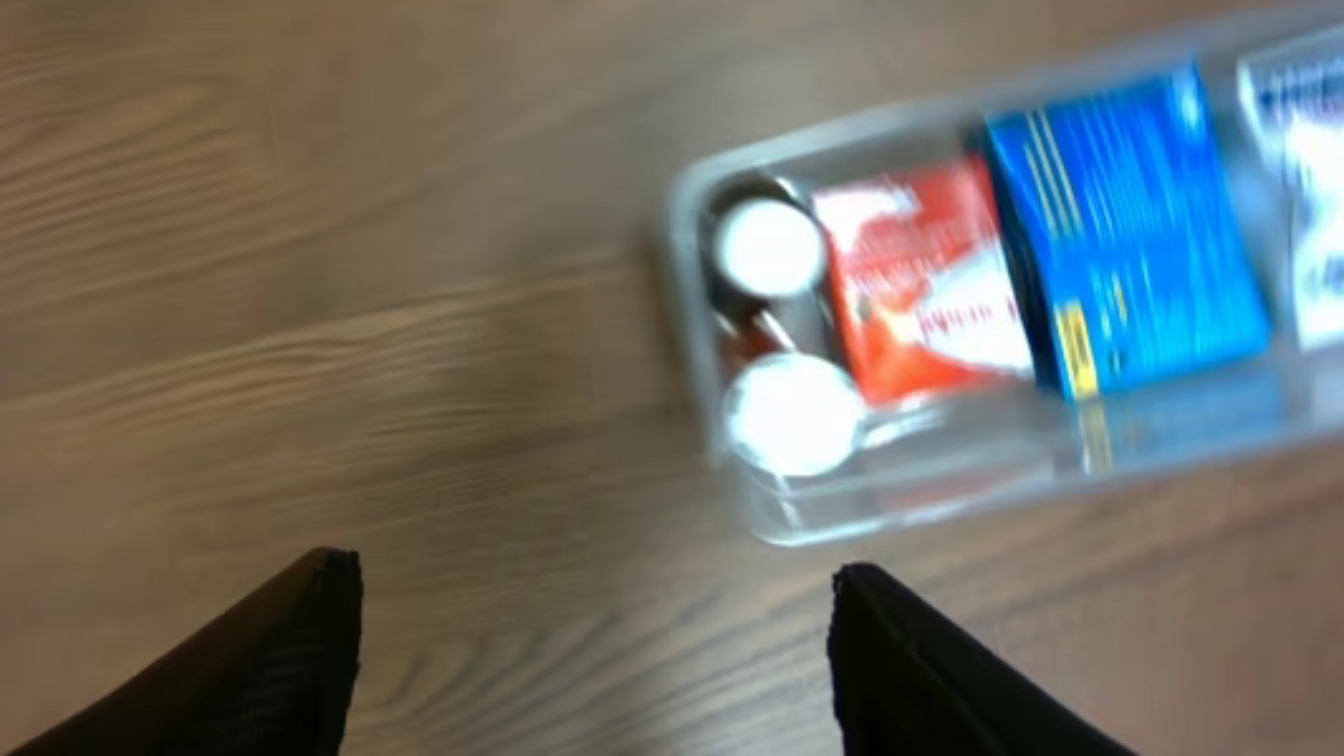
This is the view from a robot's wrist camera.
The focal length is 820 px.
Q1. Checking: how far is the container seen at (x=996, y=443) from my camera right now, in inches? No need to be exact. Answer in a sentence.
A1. From the lens, the container seen at (x=996, y=443) is about 14 inches away.

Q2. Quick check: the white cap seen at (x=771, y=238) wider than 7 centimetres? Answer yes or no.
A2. no

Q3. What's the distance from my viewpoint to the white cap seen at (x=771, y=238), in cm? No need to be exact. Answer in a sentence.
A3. Along the camera's viewing axis, the white cap seen at (x=771, y=238) is 25 centimetres out.

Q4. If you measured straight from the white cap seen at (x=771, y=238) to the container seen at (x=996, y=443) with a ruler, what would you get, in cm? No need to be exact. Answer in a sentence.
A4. From the white cap seen at (x=771, y=238) to the container seen at (x=996, y=443) it is 19 centimetres.

